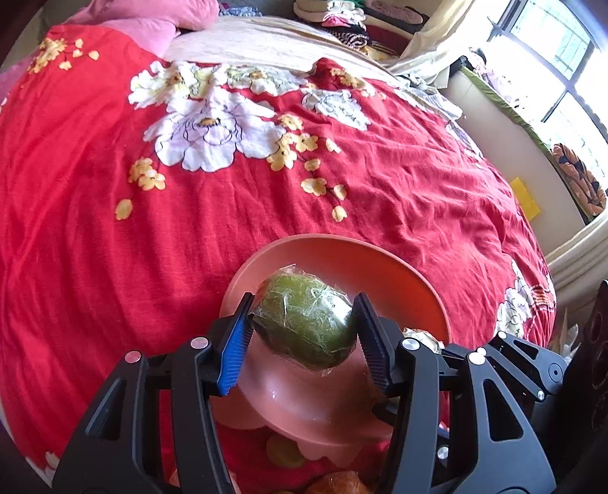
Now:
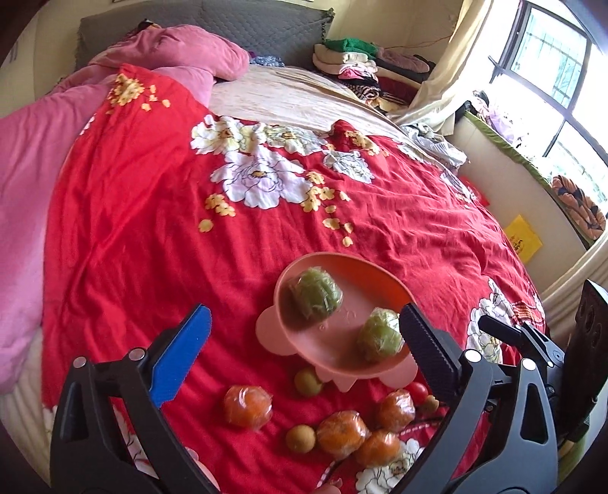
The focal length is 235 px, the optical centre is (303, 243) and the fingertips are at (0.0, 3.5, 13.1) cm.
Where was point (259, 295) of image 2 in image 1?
[197, 320]
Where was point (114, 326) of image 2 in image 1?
[39, 368]
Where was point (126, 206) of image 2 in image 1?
[40, 197]
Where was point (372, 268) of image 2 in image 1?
[379, 255]
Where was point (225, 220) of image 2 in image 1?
[150, 197]
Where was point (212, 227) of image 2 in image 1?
[131, 210]
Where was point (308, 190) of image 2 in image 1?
[279, 139]
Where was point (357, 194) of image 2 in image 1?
[350, 143]
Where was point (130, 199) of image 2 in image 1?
[44, 186]
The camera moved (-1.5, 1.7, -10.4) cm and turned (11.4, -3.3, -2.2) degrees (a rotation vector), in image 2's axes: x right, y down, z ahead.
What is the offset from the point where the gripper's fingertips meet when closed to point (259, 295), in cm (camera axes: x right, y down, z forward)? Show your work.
Same point in image 1: (197, 320)
Lens distortion: significant, but it mostly cancels in the depth
With the camera's turn undone = (197, 320) rotated by (-11.4, 3.3, 2.2) degrees = (200, 369)
Disparity in y = 369 − 295 = 74 px
Pixels from centre = 369 − 243 = 126 px
Depth = (focal length × move down − pixels from centre × move ahead) / disparity = (235 × 1.7 − 126 × (-10.4)) / 74 = (399.5 − (-1310.4)) / 74 = 1709.9 / 74 = 23.1 cm
Right of the camera ≈ -4.5 cm
Down from the camera ≈ 5.3 cm
Offset = (right, down, depth) − fingertips = (-4.5, 5.3, 23.1) − (0.0, 3.5, 13.1) = (-4.5, 1.8, 10.0) cm
Between the fingers? no
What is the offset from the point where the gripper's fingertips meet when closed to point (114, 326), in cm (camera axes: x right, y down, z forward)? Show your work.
Same point in image 1: (39, 368)
Lens distortion: too large to triangulate
Depth by eye ≈ 15.4 cm
Right of the camera ≈ -17.5 cm
Down from the camera ≈ 7.7 cm
Offset = (right, down, depth) − fingertips = (-17.5, 7.7, 15.4) − (0.0, 3.5, 13.1) = (-17.5, 4.2, 2.3) cm
Between the fingers? no
